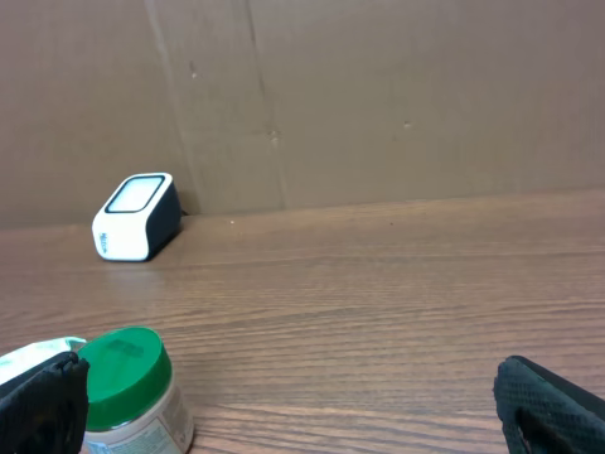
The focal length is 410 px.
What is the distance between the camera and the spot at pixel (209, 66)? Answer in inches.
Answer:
Roughly 22.9 in
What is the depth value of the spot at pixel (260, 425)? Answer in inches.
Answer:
Roughly 11.9 in
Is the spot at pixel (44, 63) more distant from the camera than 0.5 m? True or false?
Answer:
True
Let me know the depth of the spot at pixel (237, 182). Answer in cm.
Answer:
Roughly 66.0 cm
